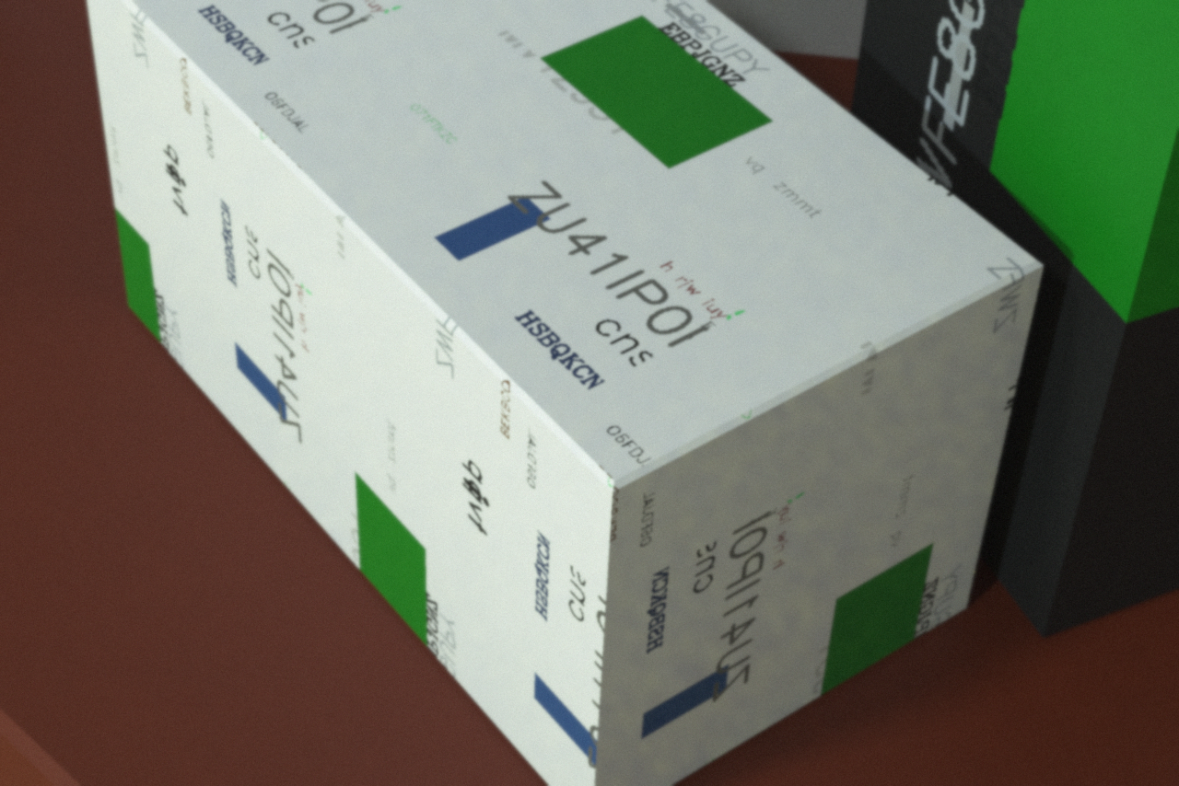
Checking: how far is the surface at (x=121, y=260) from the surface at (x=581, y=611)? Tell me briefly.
I get 152mm.
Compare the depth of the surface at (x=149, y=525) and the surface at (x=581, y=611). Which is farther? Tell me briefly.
The surface at (x=149, y=525) is the more distant one.
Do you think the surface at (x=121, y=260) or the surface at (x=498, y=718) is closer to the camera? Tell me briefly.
The nearer one is the surface at (x=498, y=718).
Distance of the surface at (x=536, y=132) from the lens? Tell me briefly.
I'd say 347mm.
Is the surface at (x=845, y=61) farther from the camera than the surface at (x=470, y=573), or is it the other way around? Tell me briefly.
I'd go with the surface at (x=845, y=61).
